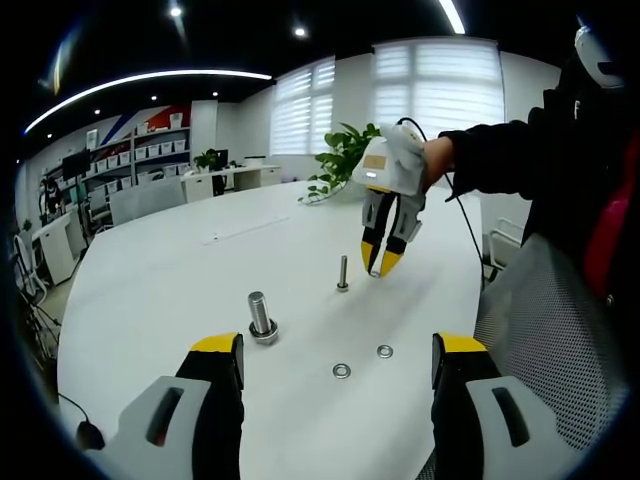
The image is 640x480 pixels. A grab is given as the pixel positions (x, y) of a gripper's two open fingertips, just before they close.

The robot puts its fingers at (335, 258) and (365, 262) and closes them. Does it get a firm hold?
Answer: No

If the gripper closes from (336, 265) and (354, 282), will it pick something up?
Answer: Yes

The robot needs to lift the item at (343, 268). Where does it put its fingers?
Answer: [[326, 274], [360, 273]]

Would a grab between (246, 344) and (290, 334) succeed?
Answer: No

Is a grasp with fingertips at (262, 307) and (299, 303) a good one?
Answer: No

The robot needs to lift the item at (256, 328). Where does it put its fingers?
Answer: [[235, 321], [285, 313]]

